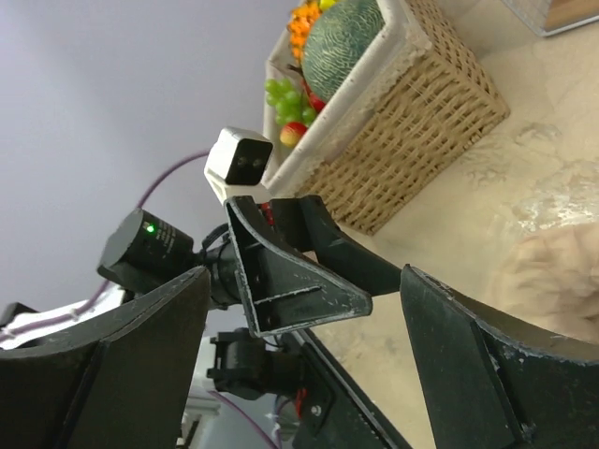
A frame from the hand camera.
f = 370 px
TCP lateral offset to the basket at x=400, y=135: 0.106 m right.
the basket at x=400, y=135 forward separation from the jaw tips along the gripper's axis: 0.265 m.
